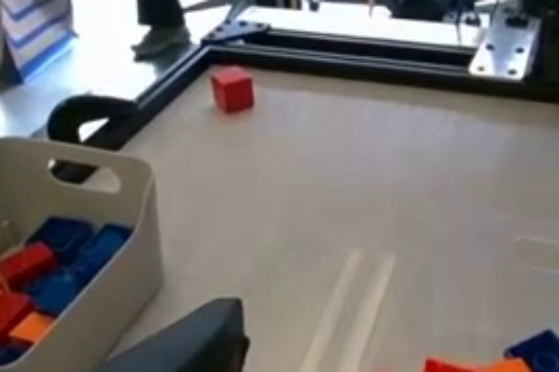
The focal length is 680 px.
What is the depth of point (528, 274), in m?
0.449
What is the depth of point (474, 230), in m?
0.488
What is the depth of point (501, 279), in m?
0.446
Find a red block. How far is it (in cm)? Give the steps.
Pixel: (30, 262)
Edge pixels: (3, 278), (50, 252)
Size in the image = sqrt((50 - 3)^2 + (278 - 252)^2) = 54 px
Physical size ≈ 3.1 cm
Depth = focal length * physical size / size in the image = 680 * 3.1 / 54 = 39.0 cm
